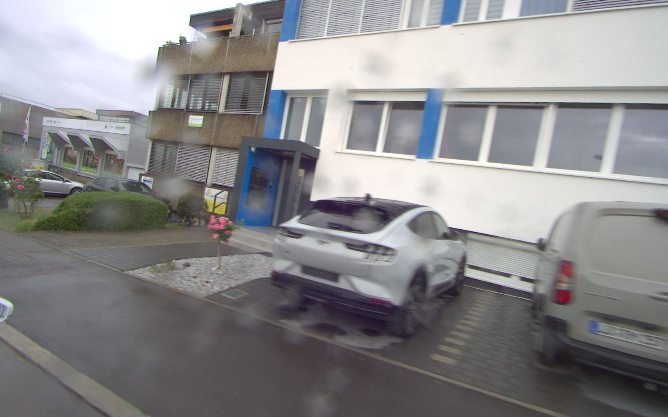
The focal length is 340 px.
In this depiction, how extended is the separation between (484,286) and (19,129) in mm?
51114

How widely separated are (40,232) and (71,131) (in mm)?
27817

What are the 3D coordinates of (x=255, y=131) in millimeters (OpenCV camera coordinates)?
(-3316, -3443, 14232)

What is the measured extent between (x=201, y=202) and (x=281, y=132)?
4.15 m

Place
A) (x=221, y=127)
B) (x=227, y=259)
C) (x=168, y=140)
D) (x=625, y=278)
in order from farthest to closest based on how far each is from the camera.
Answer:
(x=168, y=140)
(x=221, y=127)
(x=227, y=259)
(x=625, y=278)

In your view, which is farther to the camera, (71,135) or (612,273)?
(71,135)

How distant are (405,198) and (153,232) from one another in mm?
7426

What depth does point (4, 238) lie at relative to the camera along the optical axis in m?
7.10

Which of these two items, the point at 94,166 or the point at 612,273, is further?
the point at 94,166

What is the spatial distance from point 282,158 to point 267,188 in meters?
1.13

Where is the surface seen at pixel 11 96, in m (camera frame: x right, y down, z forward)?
(-35.98, -12.94, 38.11)

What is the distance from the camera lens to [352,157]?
947 centimetres

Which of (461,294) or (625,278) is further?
(461,294)

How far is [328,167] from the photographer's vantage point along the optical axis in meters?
9.87

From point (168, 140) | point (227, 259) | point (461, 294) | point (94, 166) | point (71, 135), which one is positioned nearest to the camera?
point (461, 294)

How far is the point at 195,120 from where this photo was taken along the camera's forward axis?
16213 millimetres

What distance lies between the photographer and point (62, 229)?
870cm

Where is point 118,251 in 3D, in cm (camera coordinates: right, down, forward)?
(-455, 67, 719)

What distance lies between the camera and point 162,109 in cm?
1791

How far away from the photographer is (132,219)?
10.1m

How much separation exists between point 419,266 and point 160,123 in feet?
57.8

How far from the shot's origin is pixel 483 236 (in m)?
7.87

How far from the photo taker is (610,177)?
6946mm
